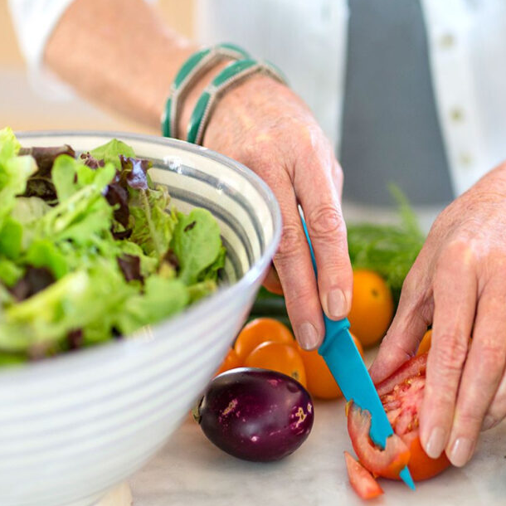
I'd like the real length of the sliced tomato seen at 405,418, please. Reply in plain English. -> Lengthwise, the sliced tomato seen at 405,418 comes in at around 67 millimeters.
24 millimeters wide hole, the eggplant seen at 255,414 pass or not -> no
